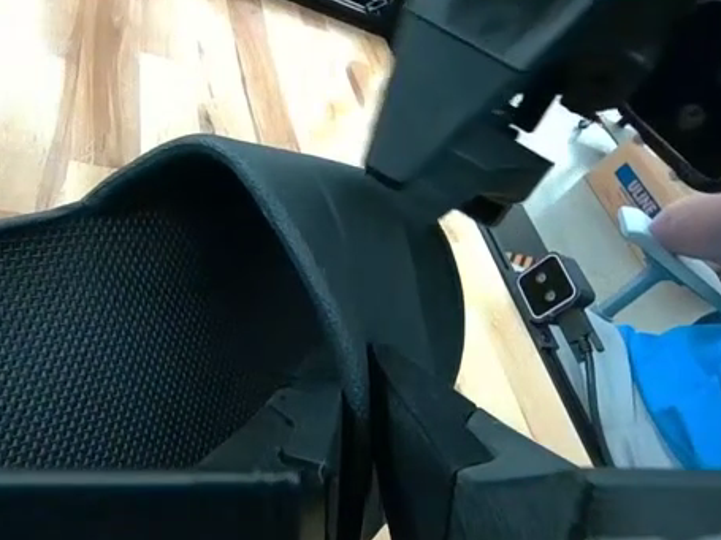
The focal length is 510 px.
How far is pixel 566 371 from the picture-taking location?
450 mm

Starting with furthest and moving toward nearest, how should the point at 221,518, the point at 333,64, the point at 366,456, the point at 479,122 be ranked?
1. the point at 333,64
2. the point at 479,122
3. the point at 366,456
4. the point at 221,518

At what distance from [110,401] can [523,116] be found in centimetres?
13.3

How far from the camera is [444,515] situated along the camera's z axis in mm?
62

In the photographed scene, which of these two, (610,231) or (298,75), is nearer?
(298,75)

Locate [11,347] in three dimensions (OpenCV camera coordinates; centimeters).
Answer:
(-7.9, 1.8, 10.9)

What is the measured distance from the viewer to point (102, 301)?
121 millimetres

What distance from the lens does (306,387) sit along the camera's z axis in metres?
0.081

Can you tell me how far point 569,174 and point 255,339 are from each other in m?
3.730

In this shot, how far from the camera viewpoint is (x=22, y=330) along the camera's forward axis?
0.111m

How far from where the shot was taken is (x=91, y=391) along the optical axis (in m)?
0.115

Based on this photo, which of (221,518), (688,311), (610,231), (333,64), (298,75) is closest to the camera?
(221,518)

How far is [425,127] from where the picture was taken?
0.119m

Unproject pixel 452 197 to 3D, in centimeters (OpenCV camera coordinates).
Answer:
(2.4, -2.0, 14.1)

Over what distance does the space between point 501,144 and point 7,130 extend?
0.311 metres

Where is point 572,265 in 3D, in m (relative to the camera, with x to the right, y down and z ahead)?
(0.178, -0.004, 0.449)

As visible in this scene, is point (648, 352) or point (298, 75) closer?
point (298, 75)

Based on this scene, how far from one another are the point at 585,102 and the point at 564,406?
1.093ft

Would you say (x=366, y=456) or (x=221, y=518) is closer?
(x=221, y=518)

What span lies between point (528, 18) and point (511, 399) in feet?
1.079

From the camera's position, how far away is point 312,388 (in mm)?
80

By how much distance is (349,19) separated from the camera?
0.682 m

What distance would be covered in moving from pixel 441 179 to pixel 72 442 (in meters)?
0.112
